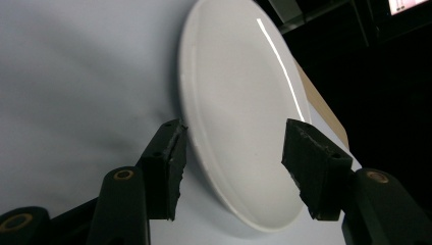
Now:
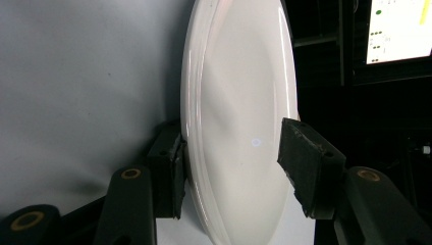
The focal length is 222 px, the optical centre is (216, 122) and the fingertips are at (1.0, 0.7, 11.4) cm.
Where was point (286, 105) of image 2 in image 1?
[293, 99]
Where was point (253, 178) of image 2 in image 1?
[273, 162]
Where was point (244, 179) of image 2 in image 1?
[263, 164]
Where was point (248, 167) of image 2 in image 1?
[265, 154]
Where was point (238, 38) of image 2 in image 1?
[230, 50]
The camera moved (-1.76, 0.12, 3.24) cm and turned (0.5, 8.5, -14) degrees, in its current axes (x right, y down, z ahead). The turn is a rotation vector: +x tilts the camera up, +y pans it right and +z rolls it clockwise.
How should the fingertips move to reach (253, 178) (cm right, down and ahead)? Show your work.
Match in image 1: (273, 162)
Lens distortion: small
Without the rotation = (273, 162) rotated by (-0.5, -8.5, 14) degrees = (228, 171)
Shift in x = 228 − 253 = -25 px
Pixels from centre = 228 − 216 = 12 px
Depth = (focal length × move right − pixels from centre × move ahead) ÷ shift = (222 × (-1.76) − 12 × 3.24) ÷ (-25) = (-390.72 − 38.88) ÷ (-25) = -429.6 ÷ (-25) = 17.2 cm
Right of the camera = (x − centre x) × depth ÷ focal length = (253 − 216) × 17.2 ÷ 222 = 2.9 cm
Down from the camera = (y − centre y) × depth ÷ focal length = (178 − 122) × 17.2 ÷ 222 = 4.3 cm
Offset = (right, down, depth) − fingertips = (2.9, 4.3, 17.2) − (1.0, 0.7, 11.4) = (1.9, 3.6, 5.8) cm
Between the fingers? no
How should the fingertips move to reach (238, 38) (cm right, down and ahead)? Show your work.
Match in image 1: (230, 50)
Lens distortion: small
Without the rotation = (230, 50) rotated by (-0.5, -8.5, 14) degrees = (214, 54)
Shift in x = 214 − 238 = -24 px
Pixels from centre = 214 − 216 = -2 px
Depth = (focal length × move right − pixels from centre × move ahead) ÷ shift = (222 × (-1.76) − (-2) × 3.24) ÷ (-24) = (-390.72 − (-6.48)) ÷ (-24) = -384.24 ÷ (-24) = 16.0 cm
Right of the camera = (x − centre x) × depth ÷ focal length = (238 − 216) × 16.0 ÷ 222 = 1.6 cm
Down from the camera = (y − centre y) × depth ÷ focal length = (38 − 122) × 16.0 ÷ 222 = -6.1 cm
Offset = (right, down, depth) − fingertips = (1.6, -6.1, 16.0) − (1.0, 0.7, 11.4) = (0.6, -6.8, 4.6) cm
Between the fingers? no
